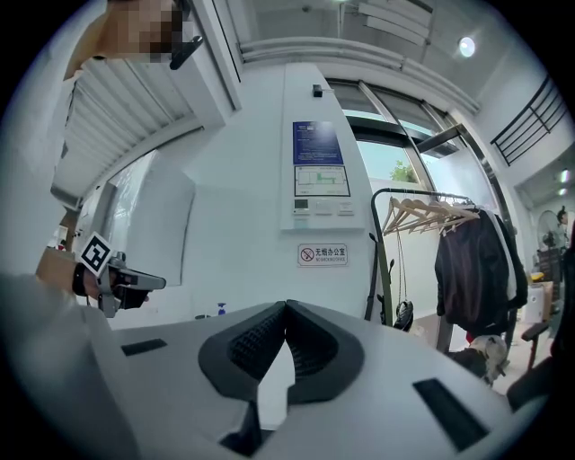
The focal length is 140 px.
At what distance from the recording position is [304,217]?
653 millimetres

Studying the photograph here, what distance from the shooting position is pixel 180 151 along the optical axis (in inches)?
36.87

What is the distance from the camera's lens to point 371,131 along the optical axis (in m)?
1.135

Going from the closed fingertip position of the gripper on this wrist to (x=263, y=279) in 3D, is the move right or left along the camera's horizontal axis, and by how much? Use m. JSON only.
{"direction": "left", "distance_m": 0.116}

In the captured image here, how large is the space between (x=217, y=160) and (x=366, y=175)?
3.260 feet

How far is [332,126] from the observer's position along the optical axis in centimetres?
81.5

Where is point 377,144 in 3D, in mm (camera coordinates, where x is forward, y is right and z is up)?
(1211, 1005, 998)

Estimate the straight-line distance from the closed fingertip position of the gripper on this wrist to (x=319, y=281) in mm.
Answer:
561

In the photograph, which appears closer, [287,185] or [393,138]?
[287,185]

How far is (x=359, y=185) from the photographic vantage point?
0.678 meters

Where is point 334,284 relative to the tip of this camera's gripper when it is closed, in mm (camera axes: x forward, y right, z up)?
(498, 225, -197)

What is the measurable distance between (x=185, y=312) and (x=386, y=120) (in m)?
2.591

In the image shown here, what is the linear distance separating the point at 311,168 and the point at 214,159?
71.0cm

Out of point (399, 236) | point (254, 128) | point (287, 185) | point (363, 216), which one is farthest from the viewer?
point (254, 128)

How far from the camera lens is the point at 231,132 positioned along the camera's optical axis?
0.919 m

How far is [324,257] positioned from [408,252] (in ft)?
2.327

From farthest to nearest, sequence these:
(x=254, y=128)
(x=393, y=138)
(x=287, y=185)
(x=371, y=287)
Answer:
1. (x=393, y=138)
2. (x=254, y=128)
3. (x=287, y=185)
4. (x=371, y=287)

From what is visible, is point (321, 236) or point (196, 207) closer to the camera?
point (321, 236)

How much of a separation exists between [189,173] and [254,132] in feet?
1.948

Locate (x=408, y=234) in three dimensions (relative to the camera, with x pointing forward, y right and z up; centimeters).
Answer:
(80.9, 88.1, -1.4)

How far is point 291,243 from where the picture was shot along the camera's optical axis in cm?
67.0

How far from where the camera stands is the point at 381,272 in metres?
0.506

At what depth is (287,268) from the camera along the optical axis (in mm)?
641

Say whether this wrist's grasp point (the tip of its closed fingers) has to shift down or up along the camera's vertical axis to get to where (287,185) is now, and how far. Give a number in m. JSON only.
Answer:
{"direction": "up", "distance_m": 0.306}

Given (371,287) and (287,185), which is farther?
(287,185)

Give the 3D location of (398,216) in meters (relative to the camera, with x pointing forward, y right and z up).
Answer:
(0.640, 0.618, 0.086)

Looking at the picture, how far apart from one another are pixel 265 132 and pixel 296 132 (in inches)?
9.77
